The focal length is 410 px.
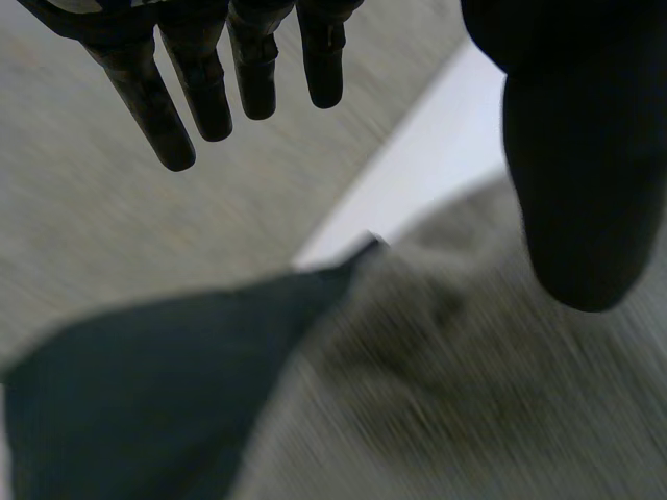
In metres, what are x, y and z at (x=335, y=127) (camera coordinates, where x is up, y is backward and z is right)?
(0.184, -0.597, 0.001)

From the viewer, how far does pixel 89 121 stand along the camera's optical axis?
1.576ft

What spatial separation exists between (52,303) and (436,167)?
1.590 feet

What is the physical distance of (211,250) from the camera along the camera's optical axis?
1.830ft

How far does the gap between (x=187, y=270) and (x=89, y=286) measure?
11.8cm

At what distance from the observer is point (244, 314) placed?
0.280 m

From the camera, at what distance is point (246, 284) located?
0.334 m

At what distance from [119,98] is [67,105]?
0.056 metres

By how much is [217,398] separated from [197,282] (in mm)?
364

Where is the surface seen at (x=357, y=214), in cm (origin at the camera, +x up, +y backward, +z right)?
(5.2, -53.6, 3.1)

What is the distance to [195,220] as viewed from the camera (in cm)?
54.4

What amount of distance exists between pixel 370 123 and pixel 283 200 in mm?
178

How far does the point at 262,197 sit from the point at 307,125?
12.2 centimetres

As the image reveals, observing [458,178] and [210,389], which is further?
[458,178]

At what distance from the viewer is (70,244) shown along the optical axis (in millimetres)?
493

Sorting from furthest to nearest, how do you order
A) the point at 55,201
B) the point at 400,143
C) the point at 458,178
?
the point at 400,143 > the point at 55,201 > the point at 458,178

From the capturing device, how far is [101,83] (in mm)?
479

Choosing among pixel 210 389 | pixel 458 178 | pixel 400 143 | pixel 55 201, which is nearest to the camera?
pixel 210 389

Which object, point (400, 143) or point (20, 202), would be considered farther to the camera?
point (400, 143)

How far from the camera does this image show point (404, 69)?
625 millimetres

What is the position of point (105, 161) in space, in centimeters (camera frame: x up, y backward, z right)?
(11.1, -49.4, -27.8)

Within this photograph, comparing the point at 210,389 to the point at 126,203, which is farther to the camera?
the point at 126,203

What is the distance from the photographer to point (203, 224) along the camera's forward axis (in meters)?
0.549
